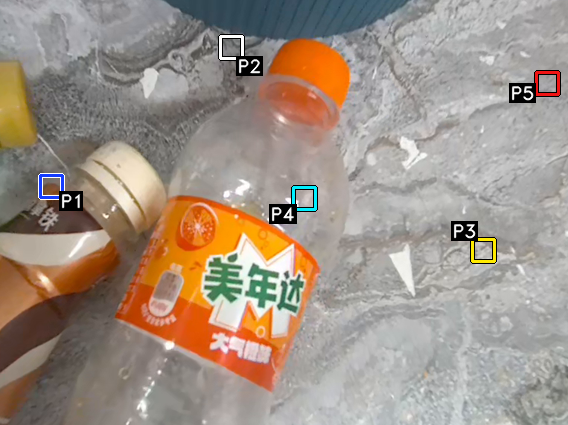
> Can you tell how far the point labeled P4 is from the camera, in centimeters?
15.8
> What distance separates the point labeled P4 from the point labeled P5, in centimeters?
16.3
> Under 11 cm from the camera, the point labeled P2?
No.
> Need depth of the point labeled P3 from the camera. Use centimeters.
23.1
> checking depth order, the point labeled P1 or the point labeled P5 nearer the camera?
point labeled P1
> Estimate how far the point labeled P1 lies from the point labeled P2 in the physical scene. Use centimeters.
10.3
